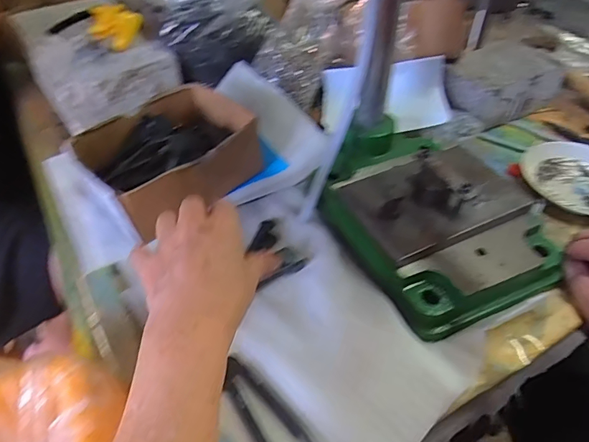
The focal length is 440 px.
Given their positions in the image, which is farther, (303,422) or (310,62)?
(310,62)

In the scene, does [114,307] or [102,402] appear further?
[114,307]

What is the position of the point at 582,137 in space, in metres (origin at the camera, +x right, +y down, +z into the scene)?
(0.342, -0.099, 0.519)

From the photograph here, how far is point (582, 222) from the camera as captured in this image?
0.433 meters

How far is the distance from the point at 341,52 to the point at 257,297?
1.173 feet

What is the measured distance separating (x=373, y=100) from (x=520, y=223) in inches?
7.27

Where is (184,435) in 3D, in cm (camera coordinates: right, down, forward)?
(-4.9, 9.6, 19.7)

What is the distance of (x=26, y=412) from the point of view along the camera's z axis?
11.71 inches

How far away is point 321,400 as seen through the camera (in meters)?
0.304

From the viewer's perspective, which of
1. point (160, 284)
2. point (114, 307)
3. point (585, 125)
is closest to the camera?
point (160, 284)

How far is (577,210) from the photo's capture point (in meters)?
0.436

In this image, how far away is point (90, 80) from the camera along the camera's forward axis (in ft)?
1.637

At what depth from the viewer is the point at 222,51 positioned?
1.810 ft

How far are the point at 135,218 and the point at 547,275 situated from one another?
35.9 cm

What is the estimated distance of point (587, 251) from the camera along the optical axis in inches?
14.47

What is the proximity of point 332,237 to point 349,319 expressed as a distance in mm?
96

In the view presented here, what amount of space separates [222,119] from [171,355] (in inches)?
12.49

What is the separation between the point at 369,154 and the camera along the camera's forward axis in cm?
46.5

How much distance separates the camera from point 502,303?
1.179 feet

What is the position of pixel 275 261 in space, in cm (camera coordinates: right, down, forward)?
(-1.5, 3.2, 34.6)

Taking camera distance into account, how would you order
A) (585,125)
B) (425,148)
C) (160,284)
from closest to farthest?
(160,284) → (425,148) → (585,125)

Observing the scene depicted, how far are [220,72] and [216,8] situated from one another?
0.077 metres

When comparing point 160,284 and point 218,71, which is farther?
point 218,71
